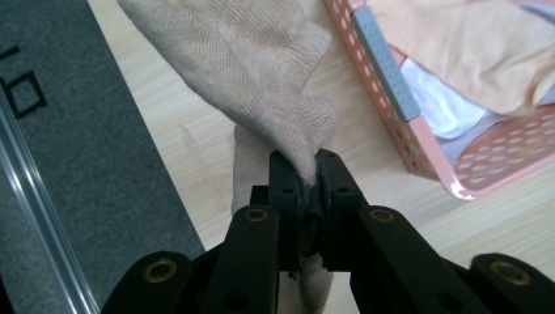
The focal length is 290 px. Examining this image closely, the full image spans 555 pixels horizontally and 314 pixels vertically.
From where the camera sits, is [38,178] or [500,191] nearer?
[500,191]

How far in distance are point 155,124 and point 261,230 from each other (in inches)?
9.42

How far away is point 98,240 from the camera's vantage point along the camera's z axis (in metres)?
0.935

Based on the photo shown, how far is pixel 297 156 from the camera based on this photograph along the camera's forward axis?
9.7cm

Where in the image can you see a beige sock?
[262,72]

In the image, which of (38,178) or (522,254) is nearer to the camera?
(522,254)

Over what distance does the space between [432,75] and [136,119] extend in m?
0.894

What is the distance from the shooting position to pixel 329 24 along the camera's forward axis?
26.8cm

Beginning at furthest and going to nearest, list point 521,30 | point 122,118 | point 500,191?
point 122,118 → point 500,191 → point 521,30

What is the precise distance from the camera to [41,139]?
0.929 meters

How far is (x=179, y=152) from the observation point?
27.2 centimetres

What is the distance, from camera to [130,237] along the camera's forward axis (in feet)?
3.066

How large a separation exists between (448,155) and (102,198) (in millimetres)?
1005

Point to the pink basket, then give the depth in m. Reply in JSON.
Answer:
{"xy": [418, 131], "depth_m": 0.184}

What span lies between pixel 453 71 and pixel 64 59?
3.649 feet

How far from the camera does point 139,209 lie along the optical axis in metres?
0.929

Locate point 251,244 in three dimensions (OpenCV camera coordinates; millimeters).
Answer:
(-6, 19, 62)

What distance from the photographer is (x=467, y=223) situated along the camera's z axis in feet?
0.893

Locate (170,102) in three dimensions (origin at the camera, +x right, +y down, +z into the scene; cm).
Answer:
(-10.2, -5.2, 27.1)
